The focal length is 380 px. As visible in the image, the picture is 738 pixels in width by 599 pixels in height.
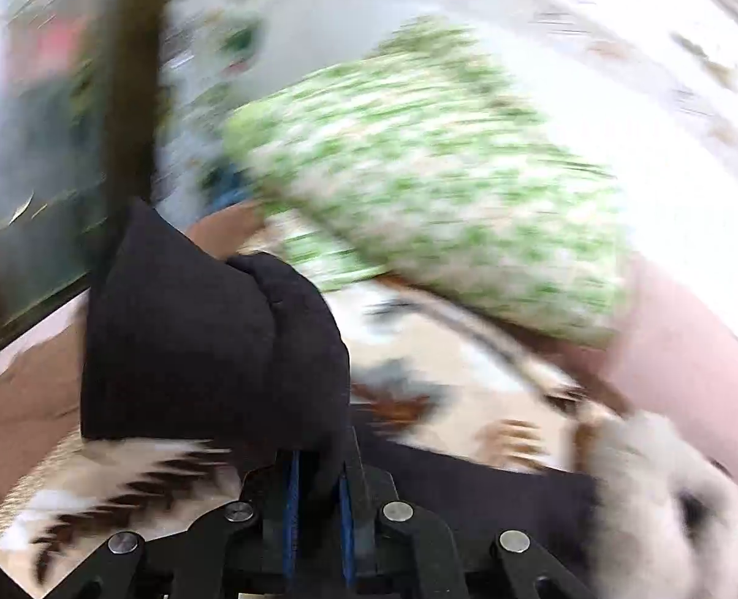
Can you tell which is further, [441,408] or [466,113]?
[466,113]

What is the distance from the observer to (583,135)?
23.21 inches

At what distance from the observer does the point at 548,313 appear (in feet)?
1.265

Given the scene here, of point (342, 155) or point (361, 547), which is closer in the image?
point (361, 547)

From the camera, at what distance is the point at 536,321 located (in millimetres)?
404

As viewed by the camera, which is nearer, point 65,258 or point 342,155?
point 342,155

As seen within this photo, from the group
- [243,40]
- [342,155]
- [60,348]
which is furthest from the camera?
[243,40]

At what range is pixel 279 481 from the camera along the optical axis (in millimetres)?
82

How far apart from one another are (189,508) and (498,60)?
78.2 centimetres

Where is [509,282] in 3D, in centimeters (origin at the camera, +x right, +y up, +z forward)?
(15.3, 2.1, 38.9)

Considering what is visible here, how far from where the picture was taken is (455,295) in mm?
452

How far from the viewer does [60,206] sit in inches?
21.22

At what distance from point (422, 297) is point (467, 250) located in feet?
0.335

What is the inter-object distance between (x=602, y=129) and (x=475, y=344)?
51.8cm

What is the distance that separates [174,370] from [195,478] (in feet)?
0.694

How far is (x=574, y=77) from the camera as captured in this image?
0.548 meters

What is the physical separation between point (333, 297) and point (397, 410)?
0.529 ft

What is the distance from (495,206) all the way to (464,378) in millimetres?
192

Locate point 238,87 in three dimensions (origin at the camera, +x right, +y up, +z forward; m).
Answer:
(-0.237, 0.424, 0.623)

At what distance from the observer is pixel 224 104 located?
62.6 cm

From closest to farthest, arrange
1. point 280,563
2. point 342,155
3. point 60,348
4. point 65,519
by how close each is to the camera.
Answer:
point 280,563
point 65,519
point 60,348
point 342,155

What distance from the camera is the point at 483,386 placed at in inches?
16.25

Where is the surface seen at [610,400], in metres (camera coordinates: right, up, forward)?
(0.359, -0.134, 0.454)
